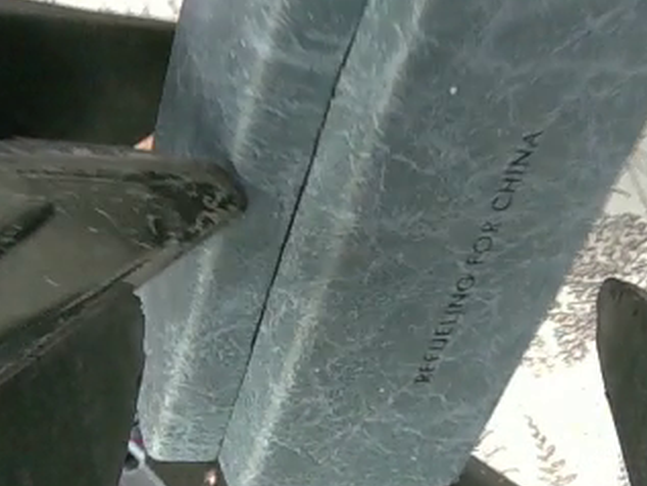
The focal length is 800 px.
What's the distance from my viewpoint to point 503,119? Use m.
Approx. 0.145 m

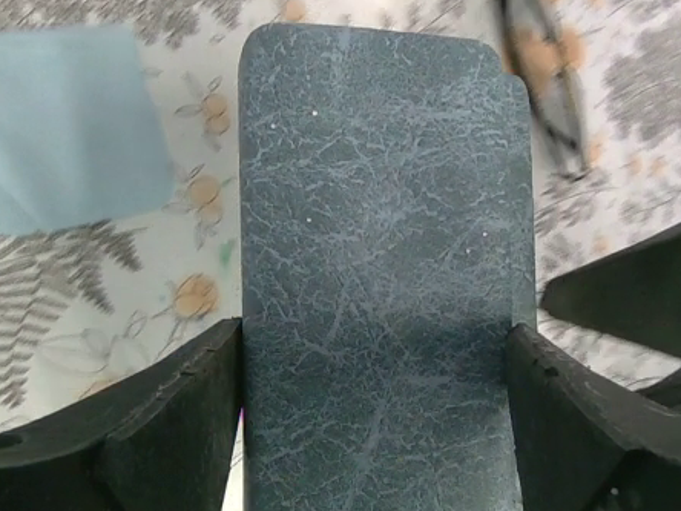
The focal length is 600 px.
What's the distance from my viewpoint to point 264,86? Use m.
Approx. 0.137 m

